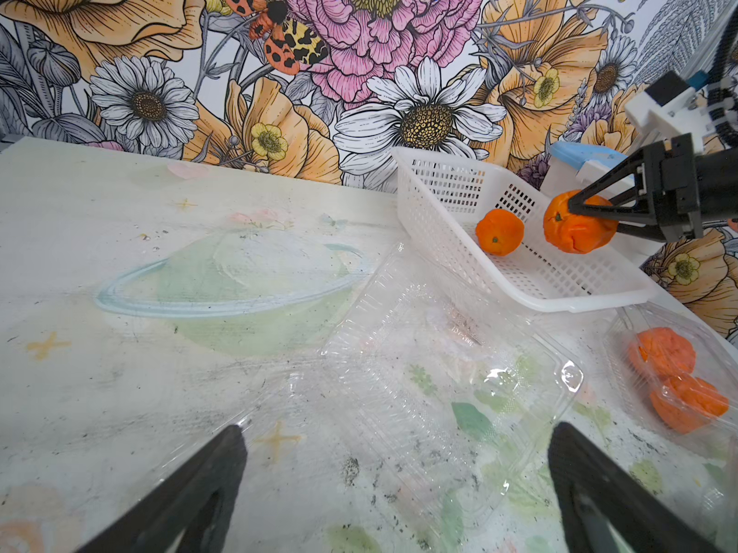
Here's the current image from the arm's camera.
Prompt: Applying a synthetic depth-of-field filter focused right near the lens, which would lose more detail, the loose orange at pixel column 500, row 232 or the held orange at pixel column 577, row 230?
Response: The loose orange.

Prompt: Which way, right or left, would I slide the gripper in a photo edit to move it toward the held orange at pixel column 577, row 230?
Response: Right.

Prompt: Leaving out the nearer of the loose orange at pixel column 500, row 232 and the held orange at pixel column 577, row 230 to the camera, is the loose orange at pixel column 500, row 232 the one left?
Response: Yes.

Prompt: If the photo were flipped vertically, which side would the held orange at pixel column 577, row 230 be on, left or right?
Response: Right.

